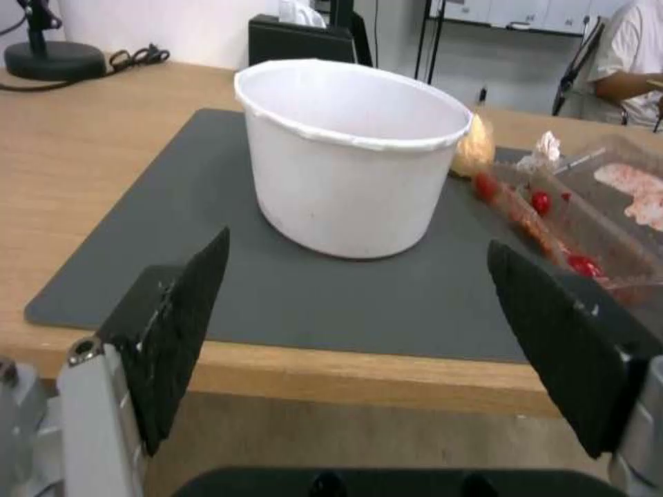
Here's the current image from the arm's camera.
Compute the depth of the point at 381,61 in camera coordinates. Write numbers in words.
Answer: Two thousand eight hundred nine millimetres.
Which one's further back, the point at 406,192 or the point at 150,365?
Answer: The point at 406,192.
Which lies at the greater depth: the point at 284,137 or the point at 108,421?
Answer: The point at 284,137.
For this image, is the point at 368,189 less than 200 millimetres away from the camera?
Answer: No.
